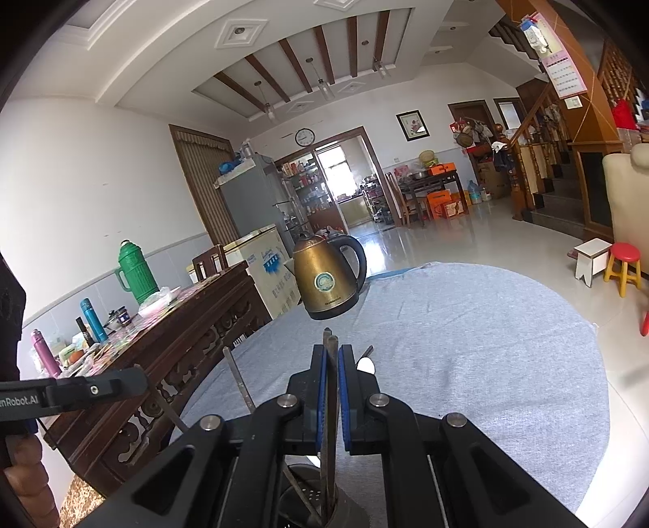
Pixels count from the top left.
The camera's distance to the spot at <151, 234> comes out to 1632 mm.
As far as I can tell, the spot at <124, 333> is 648 mm from the camera.
When the spot at <365, 500> and the spot at <179, 148> are compared by distance to the camera, the closer is the spot at <365, 500>.
The spot at <179, 148> lies at a distance from the spot at <365, 500> of about 3190 mm.
